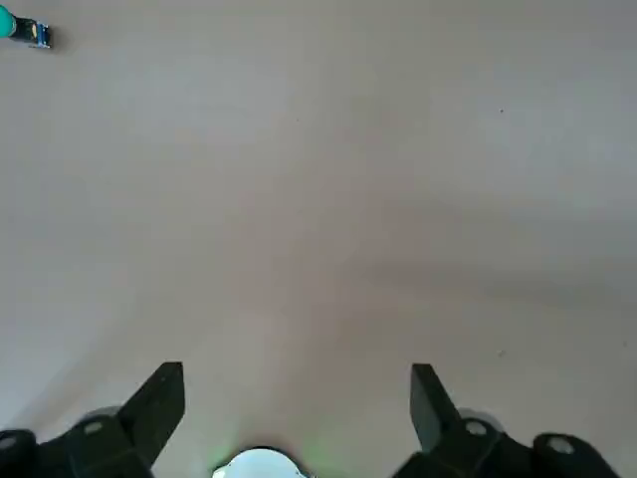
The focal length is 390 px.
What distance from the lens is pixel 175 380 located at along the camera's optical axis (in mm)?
132

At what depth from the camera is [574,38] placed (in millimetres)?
536

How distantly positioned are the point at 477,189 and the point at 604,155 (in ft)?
0.63

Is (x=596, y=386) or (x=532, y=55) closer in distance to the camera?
(x=532, y=55)

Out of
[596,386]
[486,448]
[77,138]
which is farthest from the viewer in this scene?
[596,386]

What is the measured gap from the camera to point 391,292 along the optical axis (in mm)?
635

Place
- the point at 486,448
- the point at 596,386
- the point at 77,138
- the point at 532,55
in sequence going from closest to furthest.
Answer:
1. the point at 486,448
2. the point at 532,55
3. the point at 77,138
4. the point at 596,386

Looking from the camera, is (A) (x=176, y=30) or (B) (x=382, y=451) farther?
(B) (x=382, y=451)

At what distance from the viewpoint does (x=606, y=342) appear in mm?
646

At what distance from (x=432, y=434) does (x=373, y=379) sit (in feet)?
1.96

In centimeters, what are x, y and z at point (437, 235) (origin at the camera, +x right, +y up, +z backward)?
(18.5, 1.4, -61.0)

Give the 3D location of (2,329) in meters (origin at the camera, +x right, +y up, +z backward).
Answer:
(-0.557, -0.148, -0.671)

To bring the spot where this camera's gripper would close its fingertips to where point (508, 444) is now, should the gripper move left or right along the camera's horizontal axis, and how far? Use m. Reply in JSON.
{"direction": "right", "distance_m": 0.056}

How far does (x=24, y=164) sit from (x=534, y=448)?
2.444 feet

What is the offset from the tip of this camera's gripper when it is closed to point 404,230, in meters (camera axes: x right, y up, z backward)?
(0.141, 0.073, -0.453)

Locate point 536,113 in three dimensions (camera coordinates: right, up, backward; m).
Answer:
(0.318, 0.193, -0.562)

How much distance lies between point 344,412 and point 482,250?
0.37 metres

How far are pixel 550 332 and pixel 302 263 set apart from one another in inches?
17.07

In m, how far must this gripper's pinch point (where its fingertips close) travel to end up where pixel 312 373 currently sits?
0.55

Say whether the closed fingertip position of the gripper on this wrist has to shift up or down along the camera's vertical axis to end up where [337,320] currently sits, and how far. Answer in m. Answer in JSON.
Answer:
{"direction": "down", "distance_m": 0.076}

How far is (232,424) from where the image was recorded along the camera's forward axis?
70.5cm

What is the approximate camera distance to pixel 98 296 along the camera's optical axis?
0.65 meters

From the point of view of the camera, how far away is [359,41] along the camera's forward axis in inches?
21.49

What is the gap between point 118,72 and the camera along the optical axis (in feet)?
1.85

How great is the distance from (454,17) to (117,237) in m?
0.61

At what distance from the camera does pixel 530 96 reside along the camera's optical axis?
556mm
